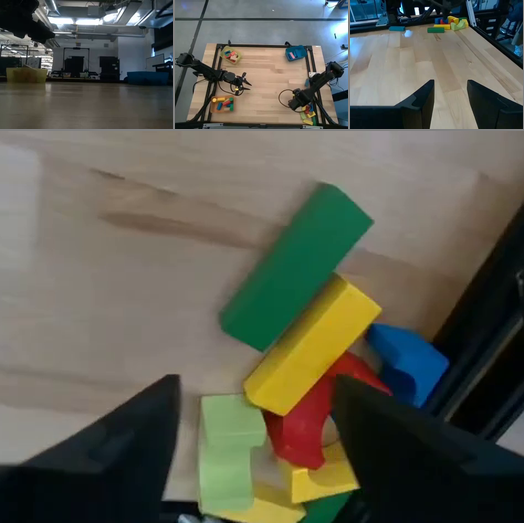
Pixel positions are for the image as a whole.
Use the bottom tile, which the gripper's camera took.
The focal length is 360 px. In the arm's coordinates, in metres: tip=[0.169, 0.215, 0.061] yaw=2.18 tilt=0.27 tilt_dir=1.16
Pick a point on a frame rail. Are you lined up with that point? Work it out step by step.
Frame rail: pixel (495, 319)
Where the gripper would land: (232, 293)
Gap right in the picture ≈ 0.134 m
Gap up in the picture ≈ -0.021 m
Picture right, in the arm's axes = (cos(yaw), sin(yaw)) = (cos(2.18), sin(2.18)) = (-0.572, 0.820)
Picture up, in the arm's axes = (-sin(yaw), cos(yaw)) = (-0.820, -0.572)
Move = gap right × picture right + gap up × picture up = 0.134 × (-0.572, 0.820) + (-0.021) × (-0.820, -0.572) = (-0.059, 0.122) m
Goal = tip + move = (0.169, 0.215) + (-0.059, 0.122) = (0.110, 0.337) m
Length of the move = √((-0.059)² + 0.122²) = 0.136 m
Lined up (within 0.02 m)? 0.136 ≥ 0.02, so no
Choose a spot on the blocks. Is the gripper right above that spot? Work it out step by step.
Blocks: pixel (302, 380)
Where the gripper would land: (232, 293)
Gap right in the picture ≈ 0.035 m
Gap up in the picture ≈ -0.046 m
Picture right, in the arm's axes = (cos(yaw), sin(yaw)) = (cos(2.18), sin(2.18)) = (-0.572, 0.820)
Picture up, in the arm's axes = (-sin(yaw), cos(yaw)) = (-0.820, -0.572)
Move = gap right × picture right + gap up × picture up = 0.035 × (-0.572, 0.820) + (-0.046) × (-0.820, -0.572) = (0.018, 0.055) m
Goal = tip + move = (0.169, 0.215) + (0.018, 0.055) = (0.187, 0.270) m
Length of the move = √(0.018² + 0.055²) = 0.058 m
Lined up (within 0.02 m)? 0.058 ≥ 0.02, so no
